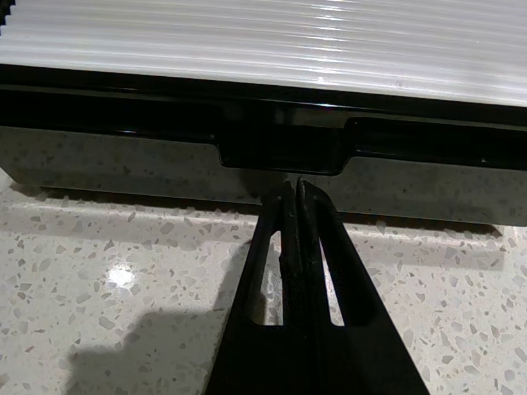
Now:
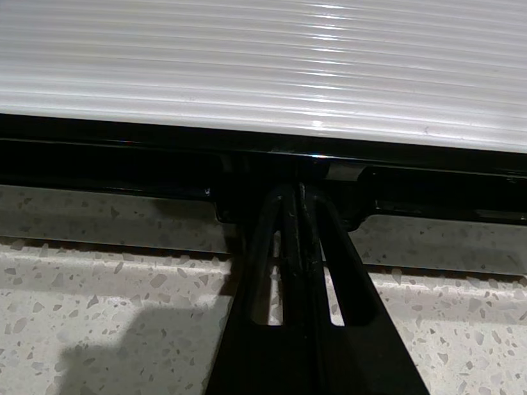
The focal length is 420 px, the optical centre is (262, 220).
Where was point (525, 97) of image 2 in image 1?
[489, 58]
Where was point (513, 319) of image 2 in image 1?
[485, 265]
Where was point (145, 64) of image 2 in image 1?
[157, 28]
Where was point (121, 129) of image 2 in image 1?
[137, 81]
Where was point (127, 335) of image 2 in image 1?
[139, 274]
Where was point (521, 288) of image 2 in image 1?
[493, 239]
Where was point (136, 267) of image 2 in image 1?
[147, 216]
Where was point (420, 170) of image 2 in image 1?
[392, 117]
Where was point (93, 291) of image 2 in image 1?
[109, 236]
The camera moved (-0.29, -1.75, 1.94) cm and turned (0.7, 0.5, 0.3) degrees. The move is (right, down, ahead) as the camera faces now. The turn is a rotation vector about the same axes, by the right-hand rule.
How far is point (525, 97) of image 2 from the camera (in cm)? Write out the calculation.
Match in image 1: (489, 58)
Lens distortion: small
With the camera's turn undone = (489, 58) rotated by (-0.7, -0.5, -0.3) degrees = (482, 63)
Parallax in x = 482 − 525 = -43 px
Pixels from centre = 482 − 262 = 220 px
Depth = (focal length × move right − pixels from centre × move ahead) ÷ parallax = (420 × (-0.29) − 220 × 1.94) ÷ (-43) = (-121.8 − 426.8) ÷ (-43) = -548.6 ÷ (-43) = 12.8 cm
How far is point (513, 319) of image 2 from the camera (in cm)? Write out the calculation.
Match in image 1: (485, 265)
Lens distortion: small
With the camera's turn undone = (485, 265) rotated by (-0.7, -0.5, -0.3) degrees = (481, 269)
Parallax in y = 269 − 319 = -50 px
Pixels from centre = 269 − 220 = 49 px
Depth = (focal length × move down − pixels from centre × move ahead) ÷ parallax = (420 × (-1.75) − 49 × 1.94) ÷ (-50) = (-735 − 95.06) ÷ (-50) = -830.06 ÷ (-50) = 16.6 cm
